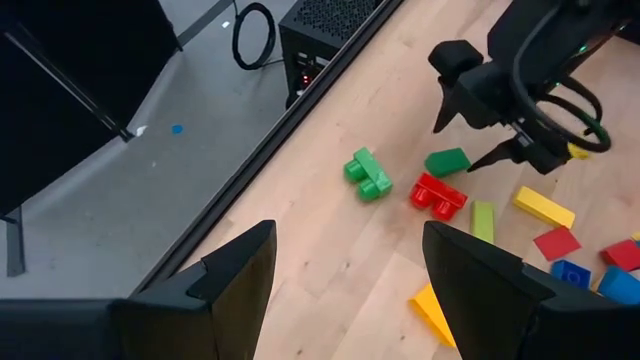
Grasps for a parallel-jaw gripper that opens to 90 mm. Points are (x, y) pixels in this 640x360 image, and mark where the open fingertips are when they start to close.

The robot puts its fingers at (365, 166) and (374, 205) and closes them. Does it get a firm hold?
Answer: No

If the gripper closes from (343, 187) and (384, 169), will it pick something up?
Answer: Yes

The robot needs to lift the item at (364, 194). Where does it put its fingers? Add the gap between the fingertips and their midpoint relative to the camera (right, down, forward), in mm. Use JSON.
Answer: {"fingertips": [[347, 204], [400, 182]], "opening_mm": 78, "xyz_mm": [68, 13, 427]}

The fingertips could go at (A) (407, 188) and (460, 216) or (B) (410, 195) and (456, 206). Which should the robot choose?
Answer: A

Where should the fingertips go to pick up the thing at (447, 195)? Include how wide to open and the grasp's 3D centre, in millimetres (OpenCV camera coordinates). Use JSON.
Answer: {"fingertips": [[404, 182], [462, 220]], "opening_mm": 88, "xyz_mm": [144, 23, 424]}

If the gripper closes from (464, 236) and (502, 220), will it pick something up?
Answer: Yes

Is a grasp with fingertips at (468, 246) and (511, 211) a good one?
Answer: No

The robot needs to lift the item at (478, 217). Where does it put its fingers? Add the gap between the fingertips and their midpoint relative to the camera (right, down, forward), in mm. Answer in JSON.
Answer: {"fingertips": [[476, 242], [482, 195]], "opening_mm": 66, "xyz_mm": [204, 45, 419]}

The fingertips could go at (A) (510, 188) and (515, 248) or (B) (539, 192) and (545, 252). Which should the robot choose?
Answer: B

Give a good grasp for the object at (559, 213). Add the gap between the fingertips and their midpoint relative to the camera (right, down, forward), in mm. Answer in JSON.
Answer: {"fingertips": [[535, 225], [565, 204]], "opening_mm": 56, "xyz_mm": [299, 41, 422]}

